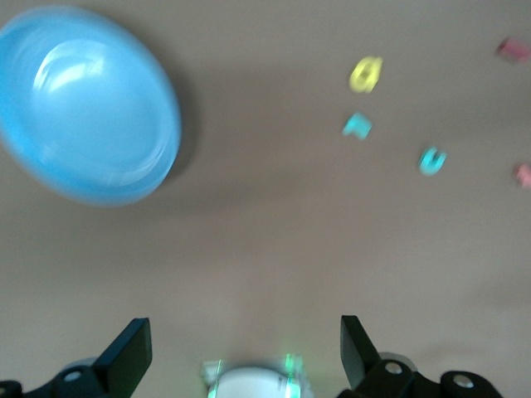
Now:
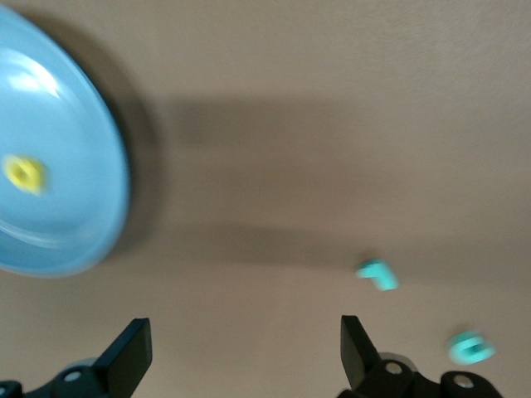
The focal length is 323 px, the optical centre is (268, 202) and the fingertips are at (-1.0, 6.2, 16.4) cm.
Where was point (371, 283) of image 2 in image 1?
[354, 137]
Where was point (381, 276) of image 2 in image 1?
[358, 124]
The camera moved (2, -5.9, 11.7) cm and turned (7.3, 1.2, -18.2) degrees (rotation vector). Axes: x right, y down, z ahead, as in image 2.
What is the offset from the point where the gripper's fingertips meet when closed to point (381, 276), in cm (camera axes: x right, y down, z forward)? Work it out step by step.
Same point in image 1: (358, 124)
Lens distortion: small
Without the rotation = (358, 124) rotated by (-7.3, -1.2, 18.2) degrees = (362, 196)
Shift in y = 196 - 276 = -80 px
Pixels from centre = 196 - 202 = -6 px
Depth = (focal length × move down - pixels from centre × move ahead) / shift = (323 × (-5.9) - (-6) × 11.7) / (-80) = (-1905.7 - (-70.2)) / (-80) = -1835.5 / (-80) = 22.9 cm
Right of the camera = (x - centre x) × depth / focal length = (381 - 268) × 22.9 / 323 = 8.0 cm
Down from the camera = (y - centre y) × depth / focal length = (276 - 202) × 22.9 / 323 = 5.2 cm
From the fingertips = (right, down, depth) - fingertips = (8.0, 5.2, 22.9) - (-1.0, 6.2, 16.4) = (9.0, -1.0, 6.5) cm
Is that point where the fingertips would close? no
